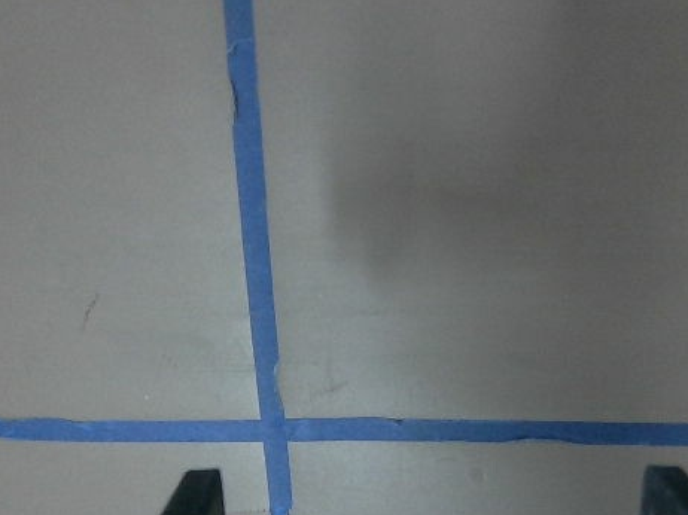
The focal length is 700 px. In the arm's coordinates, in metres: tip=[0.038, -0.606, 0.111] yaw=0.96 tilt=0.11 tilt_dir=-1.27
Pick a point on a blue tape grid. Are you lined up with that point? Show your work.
Blue tape grid: at (274, 430)
Where the gripper would land: (437, 333)
Error right in the image ~ -0.066 m
Error up in the image ~ -0.042 m
Image right, in the arm's axes = (cos(yaw), sin(yaw)) = (cos(0.96), sin(0.96)) = (0.574, 0.819)
Image up, in the arm's axes = (-sin(yaw), cos(yaw)) = (-0.819, 0.574)
Move = error right * image right + error up * image up = -0.066 * (0.574, 0.819) + (-0.042) * (-0.819, 0.574) = (-0.003, -0.078) m
Goal = tip + move = (0.038, -0.606) + (-0.003, -0.078) = (0.035, -0.684) m
Distance to move = sqrt((-0.003)**2 + (-0.078)**2) = 0.078 m
Lined up (within 0.02 m)? 0.078 >= 0.02, so no
